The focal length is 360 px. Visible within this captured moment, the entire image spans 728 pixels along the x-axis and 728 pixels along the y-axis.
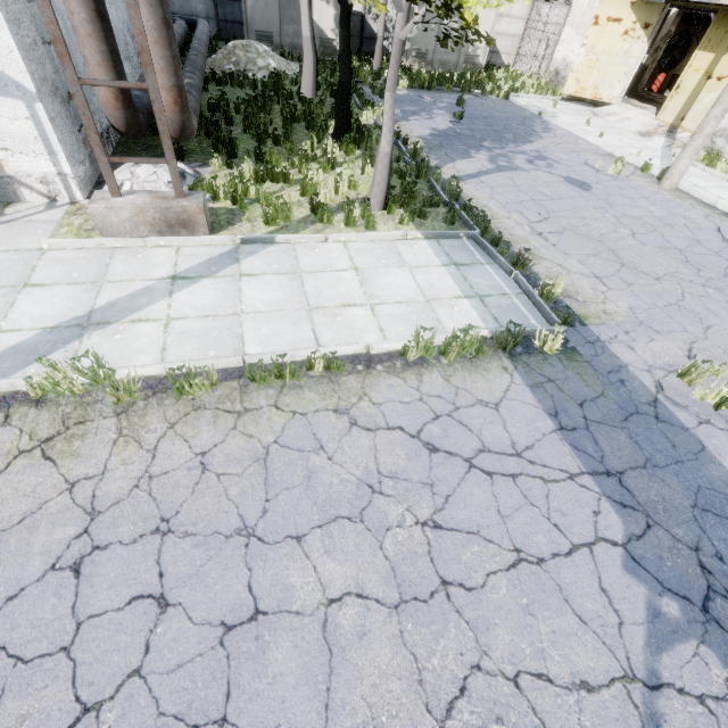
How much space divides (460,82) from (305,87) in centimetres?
957

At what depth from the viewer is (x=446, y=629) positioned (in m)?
3.03

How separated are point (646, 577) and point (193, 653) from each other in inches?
160

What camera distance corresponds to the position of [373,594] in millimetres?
3145

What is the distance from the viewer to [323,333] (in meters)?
5.32

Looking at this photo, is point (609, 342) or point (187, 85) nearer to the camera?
point (609, 342)

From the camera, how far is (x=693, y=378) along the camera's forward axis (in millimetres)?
5340

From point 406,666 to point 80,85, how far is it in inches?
310

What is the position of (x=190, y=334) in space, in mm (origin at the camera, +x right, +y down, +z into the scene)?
(-2385, -399, 5004)

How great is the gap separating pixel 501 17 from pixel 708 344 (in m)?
29.5

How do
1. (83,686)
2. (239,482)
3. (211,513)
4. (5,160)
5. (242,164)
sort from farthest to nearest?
(242,164)
(5,160)
(239,482)
(211,513)
(83,686)

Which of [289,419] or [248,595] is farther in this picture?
[289,419]

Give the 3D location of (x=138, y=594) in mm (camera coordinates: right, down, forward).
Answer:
(-1837, 1874, 2961)

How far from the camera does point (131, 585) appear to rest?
3.00 metres

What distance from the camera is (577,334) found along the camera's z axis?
597 centimetres

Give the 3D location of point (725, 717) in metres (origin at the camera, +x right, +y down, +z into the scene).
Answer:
(2.82, 2.76, 2.84)

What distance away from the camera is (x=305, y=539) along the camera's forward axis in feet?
11.1

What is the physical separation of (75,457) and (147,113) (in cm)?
776

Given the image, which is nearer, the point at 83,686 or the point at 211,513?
the point at 83,686

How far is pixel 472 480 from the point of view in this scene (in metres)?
3.98

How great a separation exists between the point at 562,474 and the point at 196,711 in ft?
13.0

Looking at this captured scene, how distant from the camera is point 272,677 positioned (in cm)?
271

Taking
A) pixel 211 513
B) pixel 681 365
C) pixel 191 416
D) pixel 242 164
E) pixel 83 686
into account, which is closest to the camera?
pixel 83 686
